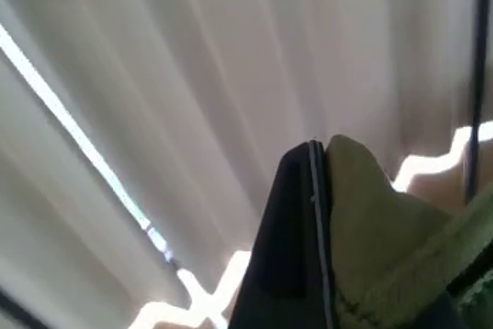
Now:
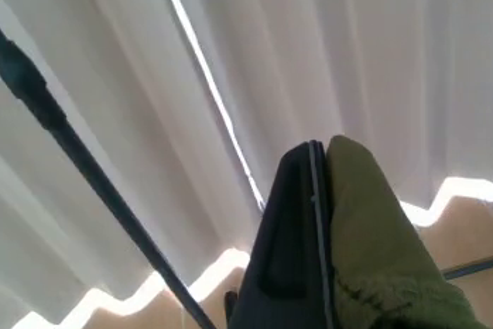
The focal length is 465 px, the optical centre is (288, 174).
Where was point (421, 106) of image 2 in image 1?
[299, 129]
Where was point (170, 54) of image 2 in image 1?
[32, 124]
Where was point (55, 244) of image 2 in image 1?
out of view
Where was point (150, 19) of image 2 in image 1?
[2, 93]
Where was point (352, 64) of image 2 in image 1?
[224, 101]
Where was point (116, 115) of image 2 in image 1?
out of view
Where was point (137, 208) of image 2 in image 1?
[33, 285]
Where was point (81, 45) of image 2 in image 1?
out of view
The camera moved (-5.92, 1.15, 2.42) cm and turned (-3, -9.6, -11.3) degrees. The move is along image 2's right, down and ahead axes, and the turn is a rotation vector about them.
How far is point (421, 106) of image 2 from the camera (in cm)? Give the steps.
In image 1: (299, 129)
Lens distortion: small
Corrected for the turn = (299, 129) rotated by (3, 9.6, 11.3) degrees = (389, 114)
Parallax in x = 389 − 421 = -32 px
Pixels from centre = 389 − 288 = 101 px
Depth = (focal length × move right − pixels from centre × move ahead) ÷ parallax = (465 × (-5.92) − 101 × 2.42) ÷ (-32) = (-2752.8 − 244.42) ÷ (-32) = -2997.22 ÷ (-32) = 93.7 cm
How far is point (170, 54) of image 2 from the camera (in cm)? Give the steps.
In image 1: (32, 124)
Lens distortion: small
Corrected for the turn = (32, 124) rotated by (3, 9.6, 11.3) degrees = (139, 65)
Parallax in x = 139 − 170 = -31 px
Pixels from centre = 139 − 288 = -149 px
Depth = (focal length × move right − pixels from centre × move ahead) ÷ parallax = (465 × (-5.92) − (-149) × 2.42) ÷ (-31) = (-2752.8 − (-360.58)) ÷ (-31) = -2392.22 ÷ (-31) = 77.2 cm
